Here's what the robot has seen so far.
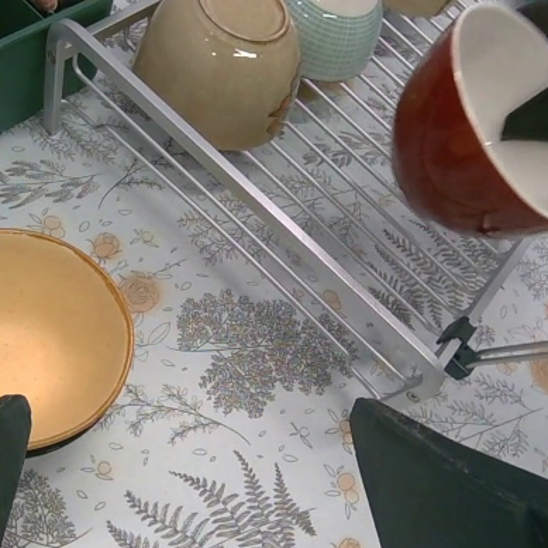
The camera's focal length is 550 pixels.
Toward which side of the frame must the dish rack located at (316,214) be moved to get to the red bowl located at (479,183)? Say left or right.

Right

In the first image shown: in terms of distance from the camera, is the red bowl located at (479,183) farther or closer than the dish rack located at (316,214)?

Closer

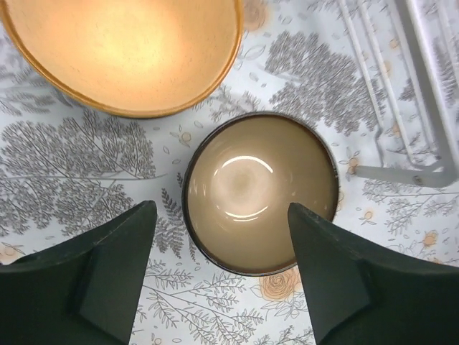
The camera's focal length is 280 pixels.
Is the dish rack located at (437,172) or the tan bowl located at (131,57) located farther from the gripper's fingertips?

The dish rack

